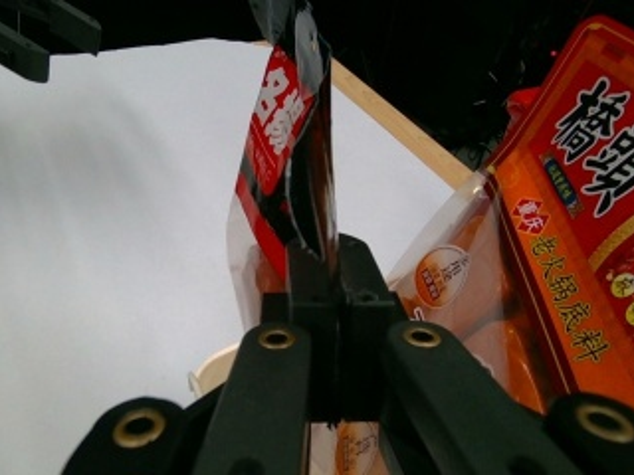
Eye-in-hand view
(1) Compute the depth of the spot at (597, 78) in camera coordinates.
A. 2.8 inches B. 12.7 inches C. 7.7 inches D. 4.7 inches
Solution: C
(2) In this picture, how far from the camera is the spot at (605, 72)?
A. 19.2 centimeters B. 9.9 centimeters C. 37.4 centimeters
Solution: A
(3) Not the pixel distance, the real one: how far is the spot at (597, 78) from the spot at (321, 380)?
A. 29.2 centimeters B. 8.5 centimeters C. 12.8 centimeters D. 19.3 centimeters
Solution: D
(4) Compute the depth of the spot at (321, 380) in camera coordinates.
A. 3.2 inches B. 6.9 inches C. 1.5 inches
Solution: A
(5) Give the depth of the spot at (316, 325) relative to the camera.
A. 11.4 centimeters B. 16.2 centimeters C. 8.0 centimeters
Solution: C
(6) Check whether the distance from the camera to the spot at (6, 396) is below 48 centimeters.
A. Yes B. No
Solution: A
